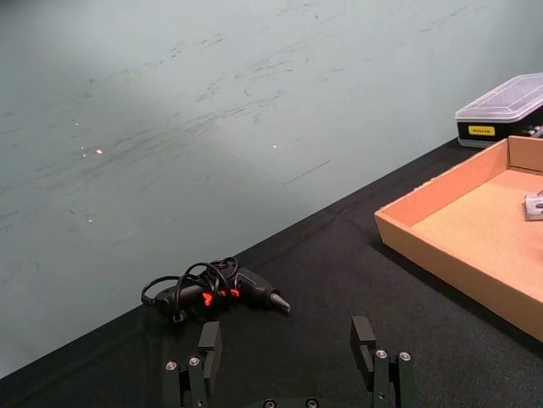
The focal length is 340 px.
direct distance the surface at [234, 333]–the surface at [269, 314] (cm) = 4
viewer distance to the surface at [159, 116] (cm) = 64
estimated 3D distance, the surface at [295, 384] to the surface at [455, 260] (cm) = 16
the surface at [159, 116] / the surface at [377, 317] distance (cm) = 53
the surface at [455, 260] distance from viewpoint (cm) = 26
